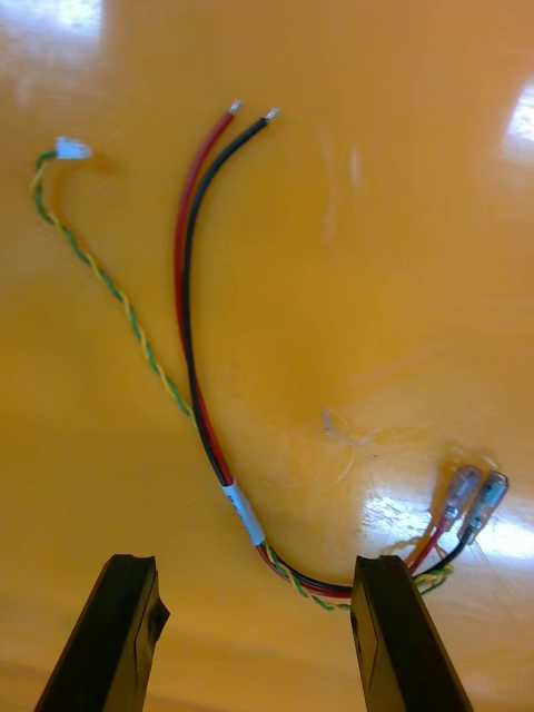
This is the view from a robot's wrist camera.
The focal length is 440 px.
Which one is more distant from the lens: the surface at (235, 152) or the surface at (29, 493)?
The surface at (29, 493).
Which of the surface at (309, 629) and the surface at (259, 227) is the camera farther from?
The surface at (309, 629).
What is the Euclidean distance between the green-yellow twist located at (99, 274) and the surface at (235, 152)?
Approx. 4.5 centimeters.
